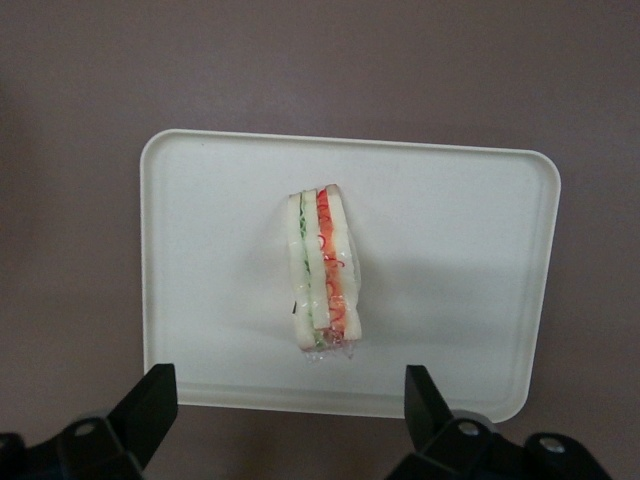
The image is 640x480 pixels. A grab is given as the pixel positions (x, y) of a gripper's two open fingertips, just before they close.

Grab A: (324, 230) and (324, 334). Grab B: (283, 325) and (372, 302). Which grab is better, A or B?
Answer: B

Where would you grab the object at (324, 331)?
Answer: [[278, 270], [365, 257]]

